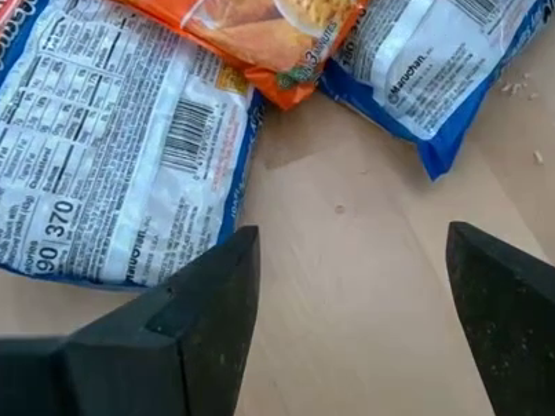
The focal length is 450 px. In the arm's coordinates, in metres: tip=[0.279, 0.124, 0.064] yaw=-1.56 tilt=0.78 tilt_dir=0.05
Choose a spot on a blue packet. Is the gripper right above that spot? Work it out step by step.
Blue packet: at (80, 152)
Going straight down, the gripper lands at: (346, 294)
Gap right in the picture: about -0.098 m
Gap up in the picture: about 0.046 m
Picture right, in the arm's axes = (cos(yaw), sin(yaw)) = (cos(-1.56), sin(-1.56)) = (0.011, -1.000)
Picture up, in the arm's axes = (-sin(yaw), cos(yaw)) = (1.000, 0.011)
Move = gap right * picture right + gap up * picture up = -0.098 * (0.011, -1.000) + 0.046 * (1.000, 0.011) = (0.045, 0.099) m
New position = tip + move = (0.279, 0.124) + (0.045, 0.099) = (0.324, 0.223) m
Length of the move = sqrt(0.045^2 + 0.099^2) = 0.109 m
Lined up (within 0.02 m)? 0.109 >= 0.02, so no
